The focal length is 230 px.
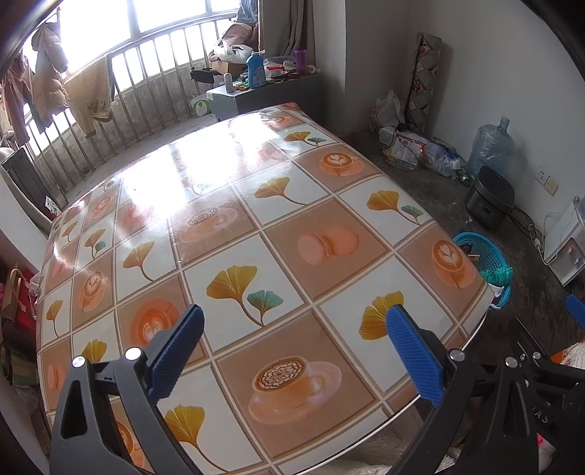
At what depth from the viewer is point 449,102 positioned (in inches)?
38.08

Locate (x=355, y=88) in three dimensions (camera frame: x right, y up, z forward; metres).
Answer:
(0.373, 0.931, 1.058)

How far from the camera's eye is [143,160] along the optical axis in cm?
39.1

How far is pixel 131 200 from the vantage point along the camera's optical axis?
305 mm

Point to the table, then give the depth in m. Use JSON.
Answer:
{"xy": [227, 227], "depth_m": 0.248}

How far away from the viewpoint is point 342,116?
119.0 cm

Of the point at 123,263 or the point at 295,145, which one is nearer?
the point at 123,263

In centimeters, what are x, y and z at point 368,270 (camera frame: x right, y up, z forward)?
(7.2, -2.3, 20.3)

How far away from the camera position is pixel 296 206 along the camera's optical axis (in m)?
0.258

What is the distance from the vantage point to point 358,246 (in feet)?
0.720

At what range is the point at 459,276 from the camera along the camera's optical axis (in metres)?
0.184

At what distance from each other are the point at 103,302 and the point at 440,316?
36.3 centimetres

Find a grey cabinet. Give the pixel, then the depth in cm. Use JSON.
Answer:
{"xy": [263, 95], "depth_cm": 90.2}

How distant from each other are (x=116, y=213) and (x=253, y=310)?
303 millimetres

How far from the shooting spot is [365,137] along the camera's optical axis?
126.0 cm

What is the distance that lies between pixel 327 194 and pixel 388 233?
87 mm

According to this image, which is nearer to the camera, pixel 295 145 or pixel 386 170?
pixel 295 145

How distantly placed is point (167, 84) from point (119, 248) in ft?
7.117

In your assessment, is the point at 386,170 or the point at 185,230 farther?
the point at 386,170
